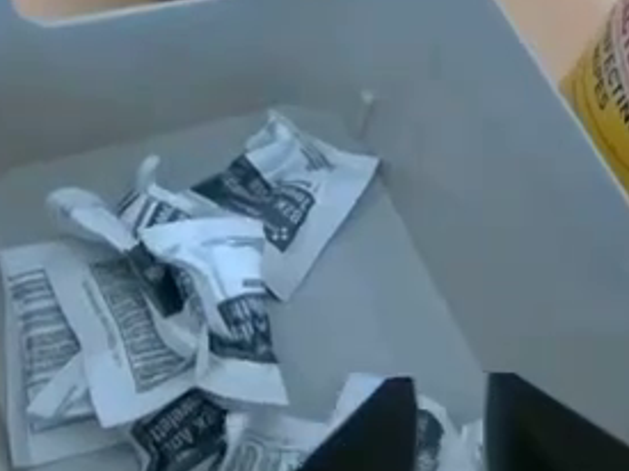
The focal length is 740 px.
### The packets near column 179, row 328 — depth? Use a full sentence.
The picture puts the packets near column 179, row 328 at a depth of 18.1 cm.

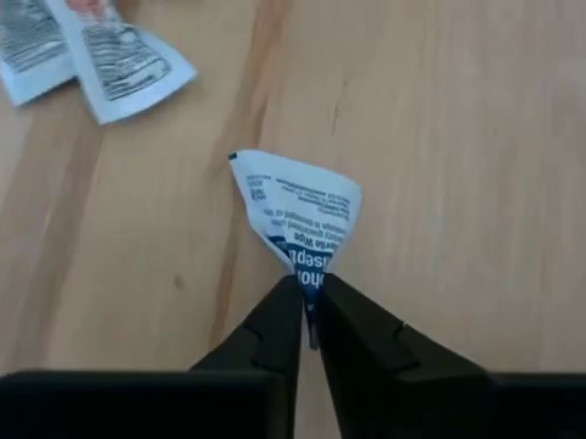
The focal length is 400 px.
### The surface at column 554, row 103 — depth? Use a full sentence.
The picture puts the surface at column 554, row 103 at a depth of 13.8 cm.

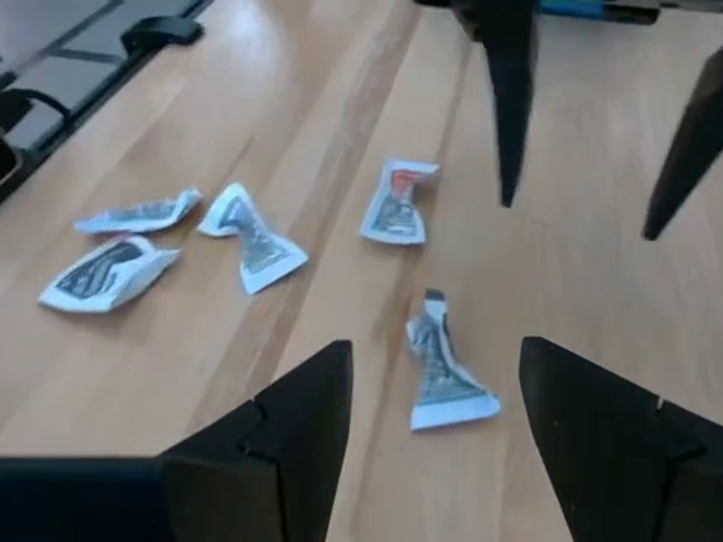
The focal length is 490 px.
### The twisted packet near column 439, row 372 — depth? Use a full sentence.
The picture puts the twisted packet near column 439, row 372 at a depth of 19.4 cm.

